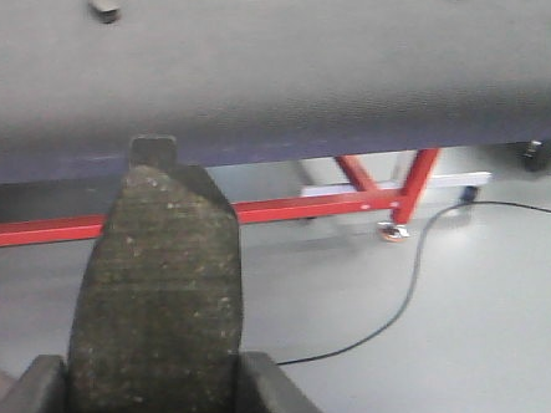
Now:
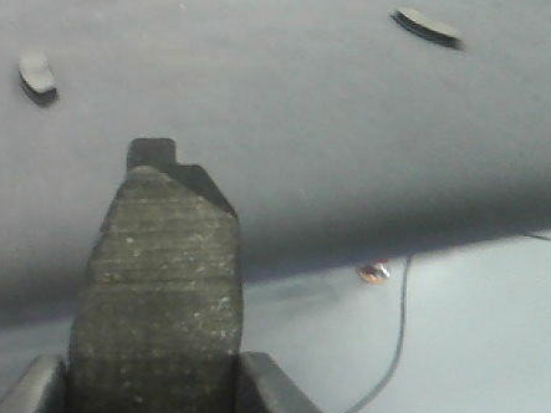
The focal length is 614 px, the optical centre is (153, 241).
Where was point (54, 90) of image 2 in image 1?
[116, 12]
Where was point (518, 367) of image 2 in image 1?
[520, 319]
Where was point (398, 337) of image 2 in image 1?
[410, 287]
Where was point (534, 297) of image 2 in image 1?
[544, 263]
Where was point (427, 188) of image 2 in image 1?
[406, 92]
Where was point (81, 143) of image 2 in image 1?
[136, 48]
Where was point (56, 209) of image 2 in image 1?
[115, 88]
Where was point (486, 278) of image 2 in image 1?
[501, 243]
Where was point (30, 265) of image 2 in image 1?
[94, 122]
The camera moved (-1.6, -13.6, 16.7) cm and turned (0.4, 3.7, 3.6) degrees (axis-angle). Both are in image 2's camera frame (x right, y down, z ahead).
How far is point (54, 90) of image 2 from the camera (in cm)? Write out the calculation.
Match in image 1: (116, 12)
Lens distortion: small
Without the rotation = (116, 12) rotated by (-0.4, -3.7, -3.6) degrees = (62, 19)
Disparity in y = 19 − 90 = -71 px
Pixels from centre = 19 − 241 = -222 px
Depth = (focal length × move down − pixels from centre × move ahead) ÷ disparity = (614 × (-13.6) − (-222) × 16.7) ÷ (-71) = (-8350.4 − (-3707.4)) ÷ (-71) = -4643 ÷ (-71) = 65.4 cm
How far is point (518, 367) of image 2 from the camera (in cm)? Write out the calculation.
Match in image 1: (520, 319)
Lens distortion: small
Without the rotation = (520, 319) rotated by (-0.4, -3.7, -3.6) degrees = (472, 299)
Disparity in y = 299 − 367 = -68 px
Pixels from centre = 299 − 241 = 58 px
Depth = (focal length × move down − pixels from centre × move ahead) ÷ disparity = (614 × (-13.6) − 58 × 16.7) ÷ (-68) = (-8350.4 − 968.6) ÷ (-68) = -9319 ÷ (-68) = 137.0 cm
